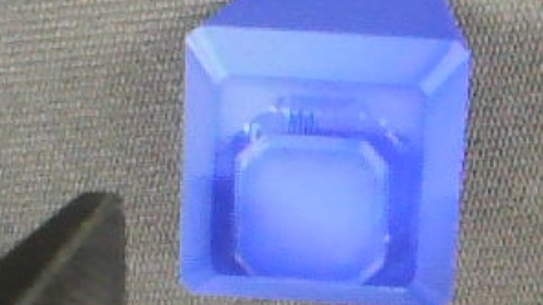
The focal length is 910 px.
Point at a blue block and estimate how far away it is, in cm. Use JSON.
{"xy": [325, 90], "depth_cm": 14.6}
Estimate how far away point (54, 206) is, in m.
0.232
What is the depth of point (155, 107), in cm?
22.6
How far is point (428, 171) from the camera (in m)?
0.148
